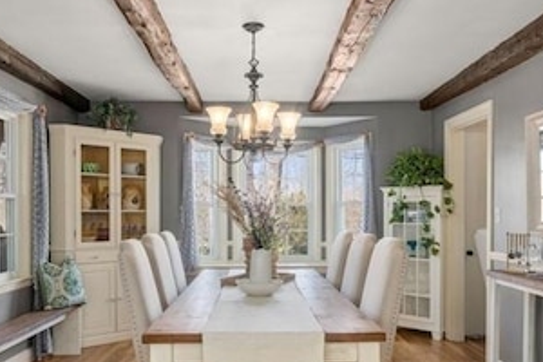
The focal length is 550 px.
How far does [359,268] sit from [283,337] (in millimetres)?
1273

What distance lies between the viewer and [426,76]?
5010mm

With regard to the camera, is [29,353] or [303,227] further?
[303,227]

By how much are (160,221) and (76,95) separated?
1523mm

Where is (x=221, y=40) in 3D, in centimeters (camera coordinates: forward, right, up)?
(393, -35, 97)

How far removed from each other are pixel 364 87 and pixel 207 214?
2292 millimetres

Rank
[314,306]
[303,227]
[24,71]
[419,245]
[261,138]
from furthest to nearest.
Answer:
[303,227] > [419,245] > [24,71] > [261,138] > [314,306]

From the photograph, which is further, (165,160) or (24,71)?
(165,160)

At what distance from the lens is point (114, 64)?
4.54 m

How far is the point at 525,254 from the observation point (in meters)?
3.55

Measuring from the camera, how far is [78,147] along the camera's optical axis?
5.19 m

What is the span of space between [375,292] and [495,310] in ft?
4.56

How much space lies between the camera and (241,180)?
6.28 meters

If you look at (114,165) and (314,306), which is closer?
(314,306)

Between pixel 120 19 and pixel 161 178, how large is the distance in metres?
2.65

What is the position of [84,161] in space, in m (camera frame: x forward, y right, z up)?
(5.29, -1.80, 0.17)

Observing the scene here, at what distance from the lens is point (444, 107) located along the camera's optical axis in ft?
18.8

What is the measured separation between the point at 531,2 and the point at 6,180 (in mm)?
4061

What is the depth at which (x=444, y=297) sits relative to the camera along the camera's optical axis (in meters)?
5.31

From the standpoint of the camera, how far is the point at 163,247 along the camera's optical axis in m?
3.56

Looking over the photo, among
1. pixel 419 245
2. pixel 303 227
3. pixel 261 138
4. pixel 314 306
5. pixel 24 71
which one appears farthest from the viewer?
pixel 303 227

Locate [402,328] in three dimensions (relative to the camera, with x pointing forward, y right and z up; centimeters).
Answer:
(568, 138, -156)

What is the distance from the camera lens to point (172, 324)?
2.33 metres
